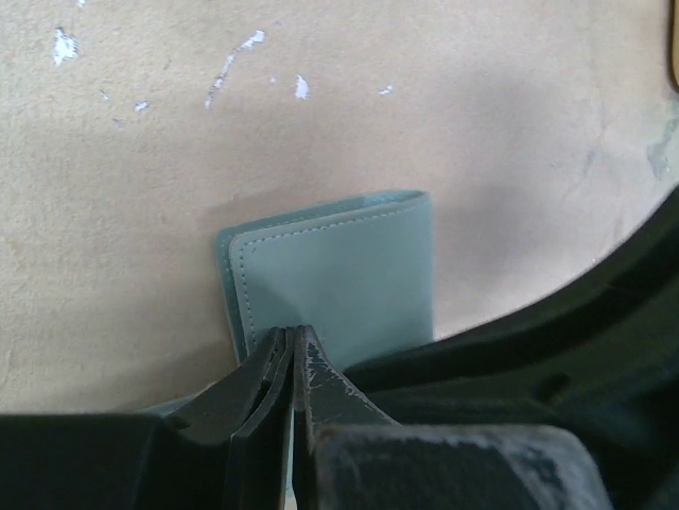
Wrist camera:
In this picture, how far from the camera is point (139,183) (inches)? About 5.1 in from the camera.
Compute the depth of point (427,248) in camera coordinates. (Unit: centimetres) 16.8 cm from the camera.
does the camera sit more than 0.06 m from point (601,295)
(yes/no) Yes
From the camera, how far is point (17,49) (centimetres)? That's 10.9 cm.
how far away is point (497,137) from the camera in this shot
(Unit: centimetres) Somewhere near 21.5 cm.
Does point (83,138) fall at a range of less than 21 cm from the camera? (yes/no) Yes
